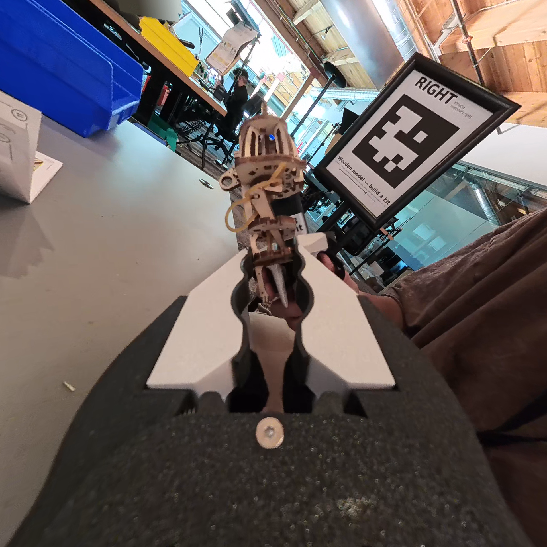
Can you estimate how far the spot at [166, 115] is from the spot at [150, 177]?
[a] 1.479 meters
[b] 2.481 meters
[b]
Can you estimate how far the spot at [219, 140] is from the spot at [36, 355]?
[a] 7.107 meters
[b] 4.470 meters
[c] 11.298 meters
[d] 2.812 meters
[b]
Can you estimate how far the spot at [346, 8] is from the spot at [77, 98]?
[a] 4.453 meters
[b] 7.346 meters
[a]
depth of the spot at [150, 177]
[a] 0.231 meters
[b] 0.363 meters
[b]
